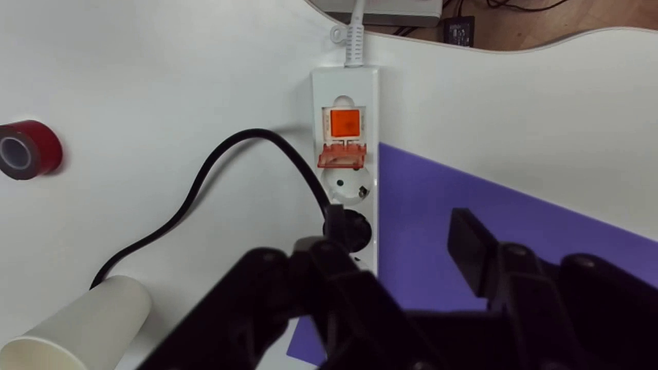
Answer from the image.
Would you say the orange switch @ (345, 123) or the spot at (109, 106) is farther from the camera? Tell me briefly.
Answer:
The spot at (109, 106) is further away.
Would you say the strip @ (345, 84) or the spot at (205, 217) is farther from the camera? Tell me briefly.
Answer:
The spot at (205, 217) is further away.
Would you say the spot at (371, 177) or the spot at (57, 225) is farther from the camera? Tell me briefly.
Answer:
The spot at (57, 225) is further away.
How far into the scene is the spot at (401, 90), counting from the camera? Tell me briefly.
Answer:
Maybe 302 mm.
What's the spatial distance between the orange switch @ (345, 123) and the strip @ (345, 84)? Tell me briefly.
Answer:
Around 28 mm.
